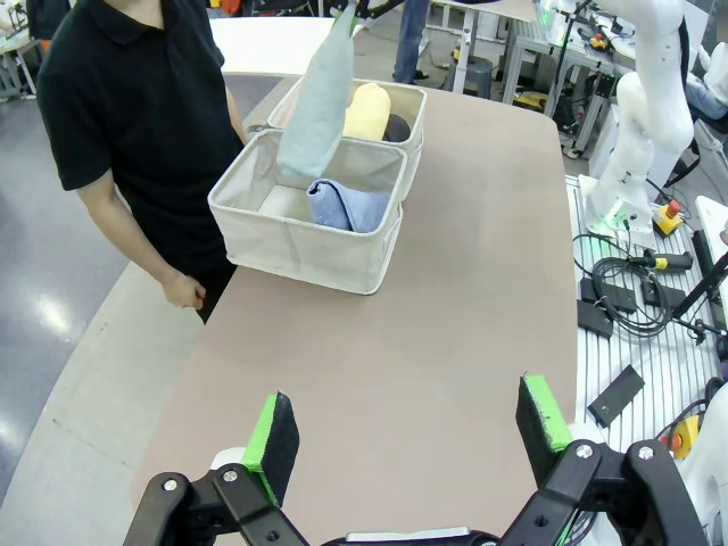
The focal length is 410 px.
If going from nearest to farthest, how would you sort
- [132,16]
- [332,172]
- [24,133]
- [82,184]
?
[132,16]
[82,184]
[332,172]
[24,133]

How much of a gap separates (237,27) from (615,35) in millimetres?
2004

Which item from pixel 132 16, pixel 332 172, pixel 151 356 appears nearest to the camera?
pixel 132 16

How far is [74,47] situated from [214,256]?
0.552 m

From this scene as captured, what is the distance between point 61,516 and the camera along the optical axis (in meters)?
1.079

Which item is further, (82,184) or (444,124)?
(444,124)

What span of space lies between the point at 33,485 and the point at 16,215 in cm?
178.9

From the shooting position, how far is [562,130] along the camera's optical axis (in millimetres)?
2225

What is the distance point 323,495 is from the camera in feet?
1.592

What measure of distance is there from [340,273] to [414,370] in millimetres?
186

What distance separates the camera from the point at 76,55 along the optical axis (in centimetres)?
45.7

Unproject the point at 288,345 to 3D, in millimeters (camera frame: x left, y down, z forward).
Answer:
(112, 102, 614)

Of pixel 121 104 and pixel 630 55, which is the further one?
pixel 630 55

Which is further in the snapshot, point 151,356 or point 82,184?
point 151,356

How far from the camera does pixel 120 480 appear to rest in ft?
3.958

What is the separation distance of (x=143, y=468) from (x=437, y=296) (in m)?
0.531

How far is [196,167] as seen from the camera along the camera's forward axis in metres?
0.738

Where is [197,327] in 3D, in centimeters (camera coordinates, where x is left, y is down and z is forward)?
(68.0, 20.4, 160.4)

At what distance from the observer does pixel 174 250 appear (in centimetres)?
83.4

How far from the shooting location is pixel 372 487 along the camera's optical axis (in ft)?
1.617

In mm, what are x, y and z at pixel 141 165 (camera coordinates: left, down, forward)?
(405, -206, 663)

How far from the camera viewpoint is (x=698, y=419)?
1.960 feet

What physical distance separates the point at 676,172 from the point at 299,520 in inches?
110.27
